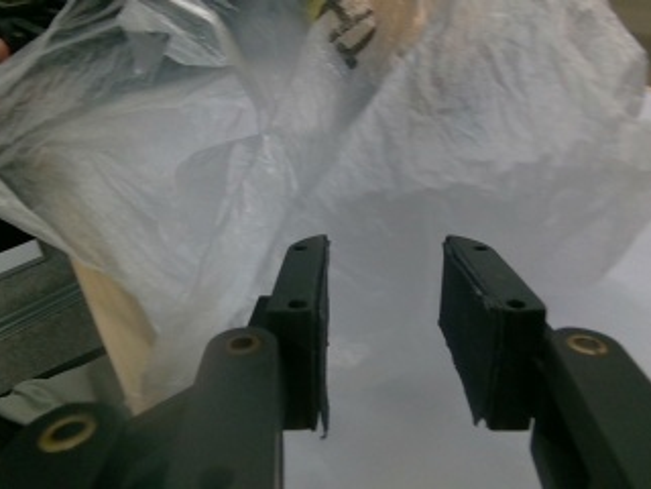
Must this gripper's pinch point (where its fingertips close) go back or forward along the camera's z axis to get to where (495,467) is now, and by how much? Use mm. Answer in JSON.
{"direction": "forward", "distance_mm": 62}

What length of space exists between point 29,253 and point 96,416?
5.791 feet

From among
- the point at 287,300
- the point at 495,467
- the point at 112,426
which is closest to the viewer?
the point at 112,426

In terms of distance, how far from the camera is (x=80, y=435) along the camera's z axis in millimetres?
55

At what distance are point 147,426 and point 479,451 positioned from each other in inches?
6.23

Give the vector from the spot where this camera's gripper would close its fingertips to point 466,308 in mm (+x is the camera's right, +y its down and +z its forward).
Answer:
(14, 6, -26)

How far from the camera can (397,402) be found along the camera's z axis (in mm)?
202

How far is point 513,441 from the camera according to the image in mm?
181

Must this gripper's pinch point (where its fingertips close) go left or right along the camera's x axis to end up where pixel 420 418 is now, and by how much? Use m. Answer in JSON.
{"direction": "right", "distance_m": 0.028}

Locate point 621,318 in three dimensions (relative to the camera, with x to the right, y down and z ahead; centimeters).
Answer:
(15.4, 3.9, 22.2)

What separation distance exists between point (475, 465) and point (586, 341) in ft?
0.427

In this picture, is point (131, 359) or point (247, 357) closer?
point (247, 357)

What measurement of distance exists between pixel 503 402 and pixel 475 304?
0.018 m

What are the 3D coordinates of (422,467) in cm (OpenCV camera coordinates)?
(3.9, 9.1, 17.8)

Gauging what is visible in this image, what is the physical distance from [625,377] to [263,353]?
52mm

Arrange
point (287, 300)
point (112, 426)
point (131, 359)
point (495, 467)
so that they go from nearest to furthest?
1. point (112, 426)
2. point (287, 300)
3. point (495, 467)
4. point (131, 359)

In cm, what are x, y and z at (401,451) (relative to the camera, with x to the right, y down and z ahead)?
(3.2, 8.7, 18.4)

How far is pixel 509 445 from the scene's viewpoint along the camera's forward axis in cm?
18.0

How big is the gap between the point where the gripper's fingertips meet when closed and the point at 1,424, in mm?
374

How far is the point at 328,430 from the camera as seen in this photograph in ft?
0.642

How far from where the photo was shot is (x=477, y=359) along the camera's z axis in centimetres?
8.1

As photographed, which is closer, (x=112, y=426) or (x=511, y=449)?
(x=112, y=426)

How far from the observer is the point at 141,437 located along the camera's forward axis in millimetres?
62

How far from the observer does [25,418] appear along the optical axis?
35.6 cm

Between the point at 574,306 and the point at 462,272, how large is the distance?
0.592ft

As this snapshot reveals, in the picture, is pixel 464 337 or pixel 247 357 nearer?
pixel 247 357

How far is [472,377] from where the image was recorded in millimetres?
84
